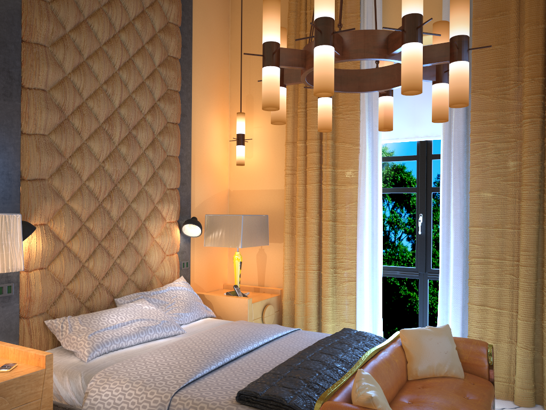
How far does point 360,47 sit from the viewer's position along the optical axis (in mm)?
2139

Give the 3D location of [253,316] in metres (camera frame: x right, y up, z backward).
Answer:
(-0.18, -0.92, -4.25)

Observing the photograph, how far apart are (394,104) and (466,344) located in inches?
91.5

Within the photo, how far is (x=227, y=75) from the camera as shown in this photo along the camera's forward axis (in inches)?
200

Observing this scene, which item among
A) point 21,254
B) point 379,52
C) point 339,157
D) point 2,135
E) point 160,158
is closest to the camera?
point 379,52

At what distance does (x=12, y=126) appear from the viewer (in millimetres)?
2944

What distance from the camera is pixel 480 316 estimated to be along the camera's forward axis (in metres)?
3.77

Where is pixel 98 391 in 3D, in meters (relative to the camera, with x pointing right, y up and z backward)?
(-0.93, -0.94, -2.52)

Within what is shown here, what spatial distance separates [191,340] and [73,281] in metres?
0.97

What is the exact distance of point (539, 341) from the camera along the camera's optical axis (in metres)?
3.58

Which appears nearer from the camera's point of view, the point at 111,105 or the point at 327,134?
the point at 111,105

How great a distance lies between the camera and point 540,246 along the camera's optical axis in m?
3.57

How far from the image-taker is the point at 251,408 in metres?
2.20

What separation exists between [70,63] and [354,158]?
7.94ft

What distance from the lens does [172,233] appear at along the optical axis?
4177 millimetres

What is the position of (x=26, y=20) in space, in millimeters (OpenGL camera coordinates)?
(-1564, 1231, -2998)

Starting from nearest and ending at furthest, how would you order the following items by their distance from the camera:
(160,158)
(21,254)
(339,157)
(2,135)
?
(21,254) < (2,135) < (160,158) < (339,157)

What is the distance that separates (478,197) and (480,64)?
105 cm

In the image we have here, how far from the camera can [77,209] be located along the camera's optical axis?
333cm

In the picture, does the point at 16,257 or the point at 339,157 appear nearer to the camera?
the point at 16,257

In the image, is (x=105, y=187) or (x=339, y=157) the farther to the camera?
(x=339, y=157)

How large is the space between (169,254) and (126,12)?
201 centimetres

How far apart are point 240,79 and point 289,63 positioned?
2598mm
